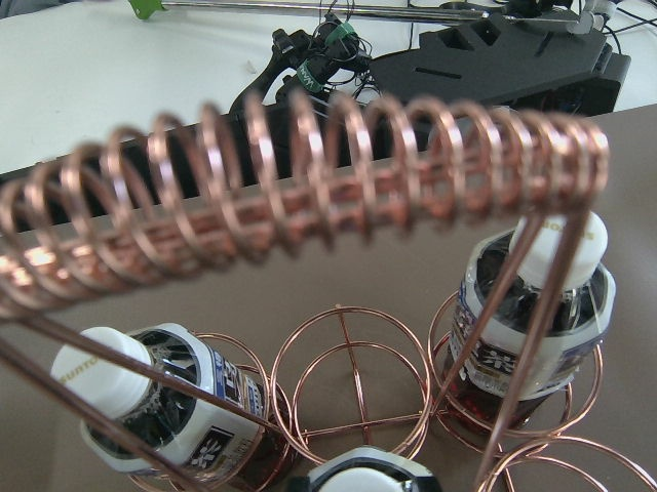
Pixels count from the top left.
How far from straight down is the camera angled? 33°
